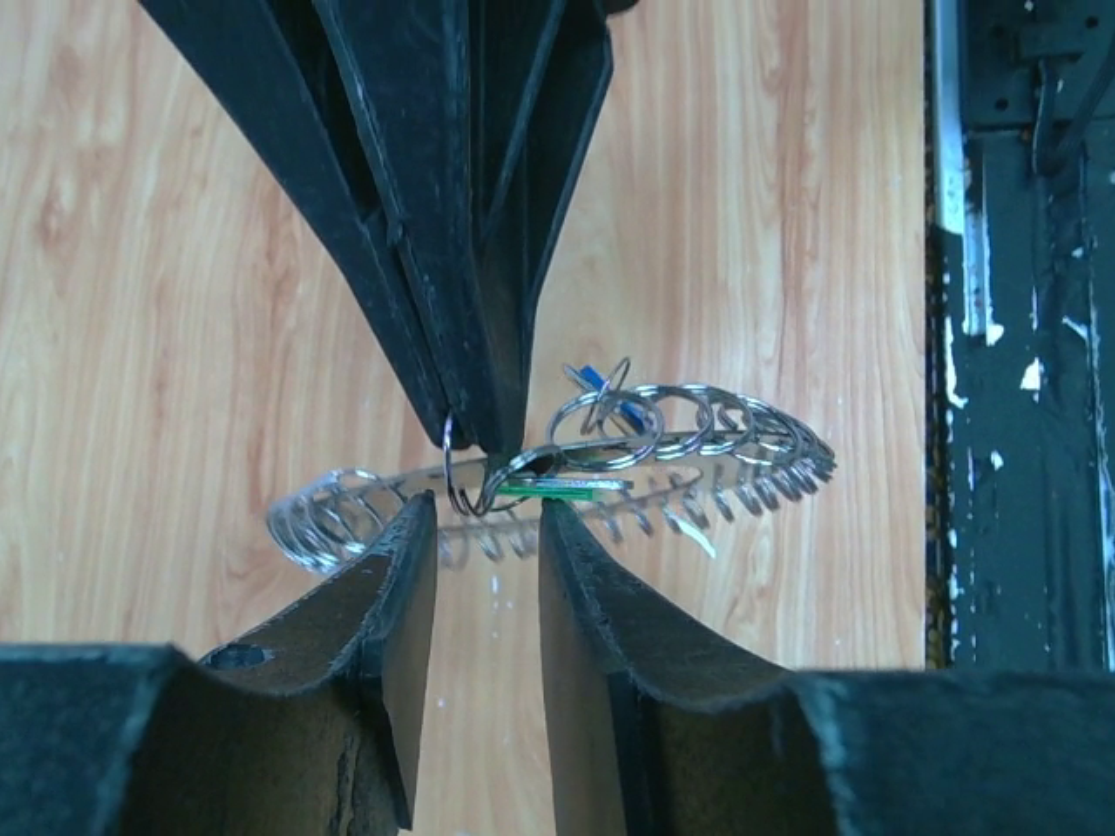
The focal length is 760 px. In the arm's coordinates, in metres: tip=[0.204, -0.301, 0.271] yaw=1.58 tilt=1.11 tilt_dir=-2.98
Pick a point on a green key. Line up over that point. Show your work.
Green key: at (563, 492)
Spot straight below the gripper: (632, 550)
Offset right in the picture ~ 0.015 m (measured in the arm's xy plane; from this camera angle, the point appears left of the landing spot)
Offset up in the picture ~ 0.004 m
Picture right, in the arm's axes = (cos(yaw), sin(yaw)) = (cos(1.58), sin(1.58)) = (-0.009, 1.000)
Picture up, in the arm's axes = (-sin(yaw), cos(yaw)) = (-1.000, -0.009)
Move = offset right * picture right + offset up * picture up = 0.015 * (-0.009, 1.000) + 0.004 * (-1.000, -0.009) = (-0.004, 0.015) m
Target = tip + move = (0.204, -0.301) + (-0.004, 0.015) = (0.200, -0.286) m
Distance to move = sqrt((-0.004)**2 + 0.015**2) = 0.016 m
Lined up before the move (within 0.02 m)? 0.016 < 0.02, so yes
